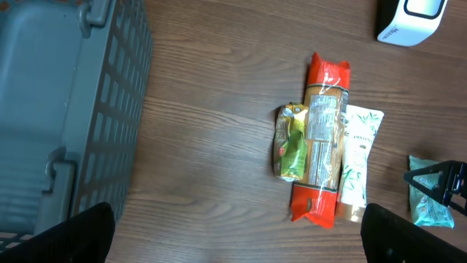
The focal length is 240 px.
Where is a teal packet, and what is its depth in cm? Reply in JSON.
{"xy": [430, 212], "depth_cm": 42.5}
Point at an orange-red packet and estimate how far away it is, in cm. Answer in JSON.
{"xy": [326, 95], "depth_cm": 41.9}
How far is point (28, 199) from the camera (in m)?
0.375
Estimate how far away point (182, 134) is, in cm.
42.8
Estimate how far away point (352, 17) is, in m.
0.485
